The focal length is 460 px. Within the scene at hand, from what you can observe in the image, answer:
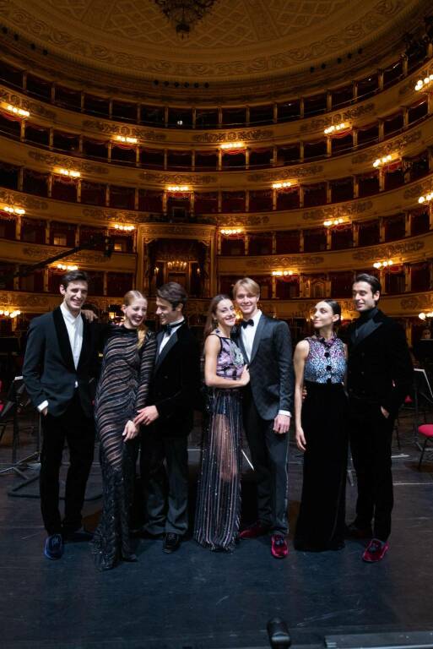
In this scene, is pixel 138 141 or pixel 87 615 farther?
pixel 138 141

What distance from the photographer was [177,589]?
2.77 meters

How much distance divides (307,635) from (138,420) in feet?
5.16

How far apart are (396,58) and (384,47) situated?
860 mm

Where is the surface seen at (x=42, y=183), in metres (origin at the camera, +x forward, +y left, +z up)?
(24.73, 9.32, 7.53)

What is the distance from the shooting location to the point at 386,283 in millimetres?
22875

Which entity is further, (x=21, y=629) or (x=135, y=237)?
(x=135, y=237)

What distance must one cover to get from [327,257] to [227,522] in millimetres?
22389

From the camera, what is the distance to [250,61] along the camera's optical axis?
2525 centimetres

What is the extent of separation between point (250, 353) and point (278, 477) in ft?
3.04

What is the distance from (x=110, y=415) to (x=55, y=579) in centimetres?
104

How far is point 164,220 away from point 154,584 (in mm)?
23619

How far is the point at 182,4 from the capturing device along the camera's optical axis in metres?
19.9

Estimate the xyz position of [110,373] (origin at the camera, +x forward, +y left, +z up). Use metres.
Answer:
(3.17, 0.73, -0.34)

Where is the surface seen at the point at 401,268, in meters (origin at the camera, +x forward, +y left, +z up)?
(21.98, -8.80, 2.67)

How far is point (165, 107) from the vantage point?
2672 cm

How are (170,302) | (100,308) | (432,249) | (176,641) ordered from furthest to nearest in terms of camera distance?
(100,308) > (432,249) > (170,302) > (176,641)

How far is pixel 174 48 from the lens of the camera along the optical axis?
81.3ft

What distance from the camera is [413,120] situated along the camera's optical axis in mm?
22234

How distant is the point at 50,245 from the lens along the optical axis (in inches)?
915

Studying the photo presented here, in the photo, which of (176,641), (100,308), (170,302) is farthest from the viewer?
(100,308)

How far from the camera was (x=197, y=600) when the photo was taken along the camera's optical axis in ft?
8.66

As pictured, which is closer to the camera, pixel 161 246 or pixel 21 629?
pixel 21 629
